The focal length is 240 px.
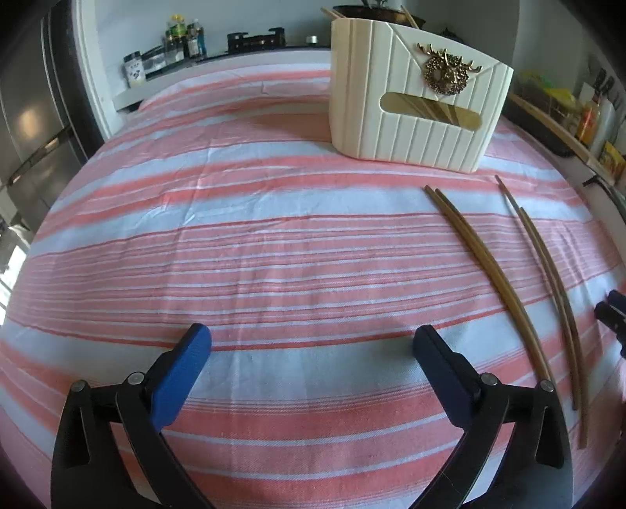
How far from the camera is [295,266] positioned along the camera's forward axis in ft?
0.44

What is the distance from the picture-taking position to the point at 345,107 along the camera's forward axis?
0.546ft

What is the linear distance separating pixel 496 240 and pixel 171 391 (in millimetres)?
216

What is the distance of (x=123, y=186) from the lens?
186 millimetres

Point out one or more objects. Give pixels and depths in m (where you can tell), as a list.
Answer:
- steel fridge [27, 118]
- cream ribbed utensil holder [415, 106]: 0.151 m

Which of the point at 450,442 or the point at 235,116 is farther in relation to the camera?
the point at 235,116

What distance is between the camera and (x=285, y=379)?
0.10 metres

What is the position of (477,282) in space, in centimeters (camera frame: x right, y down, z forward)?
(10.4, 1.5, 12.5)

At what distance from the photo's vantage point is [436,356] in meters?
0.08

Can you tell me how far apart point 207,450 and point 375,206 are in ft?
0.57

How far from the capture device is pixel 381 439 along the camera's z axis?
8.1 cm

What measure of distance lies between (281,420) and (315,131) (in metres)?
0.25

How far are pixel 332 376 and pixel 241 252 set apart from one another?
0.09m

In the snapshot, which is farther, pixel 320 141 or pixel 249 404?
pixel 320 141

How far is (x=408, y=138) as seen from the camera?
0.571ft

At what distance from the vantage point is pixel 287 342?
109mm

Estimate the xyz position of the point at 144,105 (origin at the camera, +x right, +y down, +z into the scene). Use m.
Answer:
(-0.400, -0.371, 0.388)
